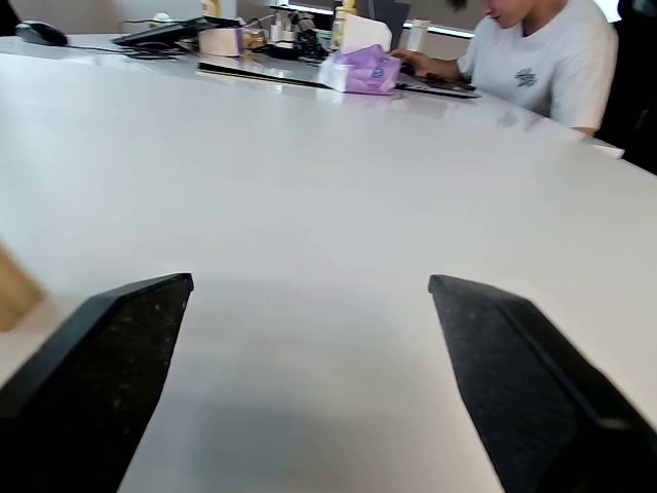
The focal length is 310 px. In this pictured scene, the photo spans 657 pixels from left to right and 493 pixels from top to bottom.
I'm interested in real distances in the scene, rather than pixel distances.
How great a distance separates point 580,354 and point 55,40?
808 millimetres

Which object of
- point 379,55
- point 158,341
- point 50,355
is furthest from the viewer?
point 379,55

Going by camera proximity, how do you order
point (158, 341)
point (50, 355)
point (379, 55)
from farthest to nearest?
1. point (379, 55)
2. point (158, 341)
3. point (50, 355)

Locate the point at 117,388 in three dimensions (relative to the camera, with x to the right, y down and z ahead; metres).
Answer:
(-0.043, 0.026, 0.065)

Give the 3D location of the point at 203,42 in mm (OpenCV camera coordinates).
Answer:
(-275, -512, 718)

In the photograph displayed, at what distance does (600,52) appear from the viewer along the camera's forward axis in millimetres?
659

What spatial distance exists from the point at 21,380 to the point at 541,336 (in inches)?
3.71

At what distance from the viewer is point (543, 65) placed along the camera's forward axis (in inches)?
28.66

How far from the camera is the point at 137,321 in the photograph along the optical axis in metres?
0.072

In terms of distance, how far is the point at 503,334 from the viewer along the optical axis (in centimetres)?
6.6

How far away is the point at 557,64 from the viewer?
706 millimetres

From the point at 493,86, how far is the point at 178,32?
791 millimetres

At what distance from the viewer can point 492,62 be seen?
842mm

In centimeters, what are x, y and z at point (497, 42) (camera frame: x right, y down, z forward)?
(46.2, -59.0, 82.5)

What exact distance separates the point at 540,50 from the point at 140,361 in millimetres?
1007

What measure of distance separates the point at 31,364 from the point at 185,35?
86.1cm

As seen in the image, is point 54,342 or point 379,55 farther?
point 379,55

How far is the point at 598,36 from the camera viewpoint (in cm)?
65.5

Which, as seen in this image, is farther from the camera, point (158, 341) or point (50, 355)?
point (158, 341)

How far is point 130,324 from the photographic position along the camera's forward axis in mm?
70

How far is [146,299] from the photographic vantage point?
0.076m

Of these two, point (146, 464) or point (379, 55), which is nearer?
point (146, 464)
